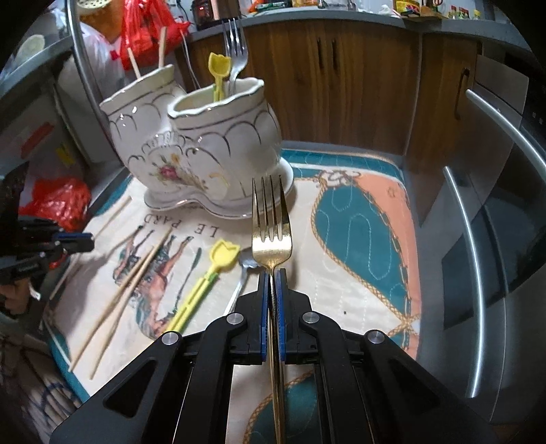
(1) How far is the fork seen at (235, 51) from me, looking through this camera? Answer in a sentence.
Solution: The distance between the lens and the fork seen at (235, 51) is 0.143 m.
(2) distance camera the double-pot holder seen at (201, 150)
Answer in a sentence.
Solution: The camera is separated from the double-pot holder seen at (201, 150) by 0.135 m.
(3) What's the distance from my viewpoint to pixel (151, 84)? Tell me briefly.
Solution: Along the camera's viewing axis, pixel (151, 84) is 0.124 m out.
(4) From the spoon seen at (241, 280), how far is the quilted mat seen at (362, 239)? Answer in a sentence.
Solution: The quilted mat seen at (362, 239) lies at a distance from the spoon seen at (241, 280) of about 0.108 m.
(5) Next: the plastic pick seen at (218, 73) or pixel (302, 60), which is closer to the camera? Answer in a sentence.
Solution: Between the plastic pick seen at (218, 73) and pixel (302, 60), the one closer to the camera is the plastic pick seen at (218, 73).
(6) Looking at this photo, is pixel (284, 125) or the spoon seen at (241, 280) farther from where the picture was taken? Answer in a sentence.
Solution: From the camera's viewpoint, the farther of pixel (284, 125) and the spoon seen at (241, 280) is pixel (284, 125).
(7) How long would a straight line from the fork seen at (235, 51) to the double-pot holder seen at (201, 150) be? Answer in a sentence.
Solution: Between the fork seen at (235, 51) and the double-pot holder seen at (201, 150), the distance is 0.110 m.
(8) Tell me the distance from the camera to the quilted mat seen at (362, 239). Answer in a sentence.
Solution: The range from the camera to the quilted mat seen at (362, 239) is 0.170 m.
